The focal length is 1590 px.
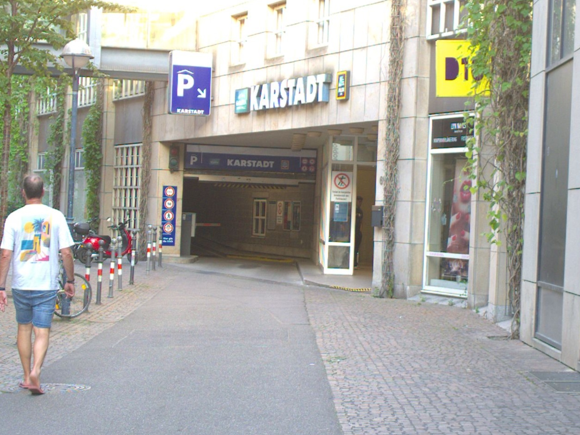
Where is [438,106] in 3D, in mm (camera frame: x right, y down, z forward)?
(2631, -1967, 28461)

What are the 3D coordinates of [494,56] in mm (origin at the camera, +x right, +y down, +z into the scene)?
(2920, -2295, 22879)

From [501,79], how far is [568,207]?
2.73m

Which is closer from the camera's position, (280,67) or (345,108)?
(345,108)

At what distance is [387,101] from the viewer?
3008 cm

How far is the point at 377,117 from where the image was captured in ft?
99.9

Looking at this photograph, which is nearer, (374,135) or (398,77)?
(398,77)

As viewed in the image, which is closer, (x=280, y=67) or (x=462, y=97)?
(x=462, y=97)

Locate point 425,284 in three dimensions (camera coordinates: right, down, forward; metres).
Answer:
(2.42, 1.18, 28.44)

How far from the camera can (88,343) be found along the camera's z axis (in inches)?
742

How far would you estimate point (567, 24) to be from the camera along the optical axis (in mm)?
17927

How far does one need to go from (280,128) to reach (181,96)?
303 inches

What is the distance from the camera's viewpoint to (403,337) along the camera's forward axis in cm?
1943

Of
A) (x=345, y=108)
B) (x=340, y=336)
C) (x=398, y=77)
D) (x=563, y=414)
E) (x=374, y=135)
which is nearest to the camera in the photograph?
(x=563, y=414)

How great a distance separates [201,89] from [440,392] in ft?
83.5

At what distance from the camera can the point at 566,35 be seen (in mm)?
17916

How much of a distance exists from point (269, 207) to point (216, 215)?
4.97m

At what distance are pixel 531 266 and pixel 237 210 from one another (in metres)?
33.5

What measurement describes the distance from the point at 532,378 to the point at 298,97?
1980 centimetres

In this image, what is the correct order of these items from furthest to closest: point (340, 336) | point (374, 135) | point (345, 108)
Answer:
point (374, 135)
point (345, 108)
point (340, 336)

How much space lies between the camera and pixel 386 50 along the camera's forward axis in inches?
1187

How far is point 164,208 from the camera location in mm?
43376

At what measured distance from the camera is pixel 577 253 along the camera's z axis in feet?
51.7
